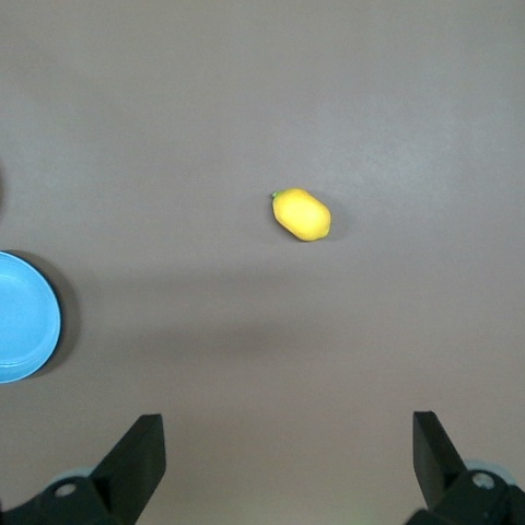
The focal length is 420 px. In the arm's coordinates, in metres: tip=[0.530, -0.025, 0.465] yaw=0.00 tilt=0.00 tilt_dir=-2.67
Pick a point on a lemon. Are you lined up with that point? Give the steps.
Lemon: at (301, 213)
Spot straight below the gripper: (308, 267)
Gap right in the picture: about -0.008 m
Gap up in the picture: about 0.079 m
Picture right, in the arm's axes = (cos(yaw), sin(yaw)) = (cos(0.00), sin(0.00)) = (1.000, 0.000)
Picture up, in the arm's axes = (-sin(yaw), cos(yaw)) = (0.000, 1.000)
Move = gap right * picture right + gap up * picture up = -0.008 * (1.000, 0.000) + 0.079 * (0.000, 1.000) = (-0.008, 0.079) m
New position = tip + move = (0.530, -0.025) + (-0.008, 0.079) = (0.522, 0.054) m
Length of the move = sqrt((-0.008)^2 + 0.079^2) = 0.079 m
Lined up (within 0.02 m)? 0.079 >= 0.02, so no
